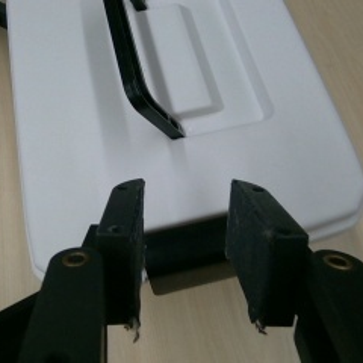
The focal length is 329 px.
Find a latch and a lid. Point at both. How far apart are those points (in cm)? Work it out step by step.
Latch: at (185, 253), depth: about 15.4 cm
Lid: at (84, 114), depth: about 18.1 cm
Offset across the image: about 8.9 cm
Depth offset = 18.1 - 15.4 = 2.7 cm
Total distance = sqrt(offset across the image^2 + depth offset^2) = sqrt(8.9^2 + 2.7^2) = 9.3 cm
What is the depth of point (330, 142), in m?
0.168
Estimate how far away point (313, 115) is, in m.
0.174
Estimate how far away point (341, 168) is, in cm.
16.3
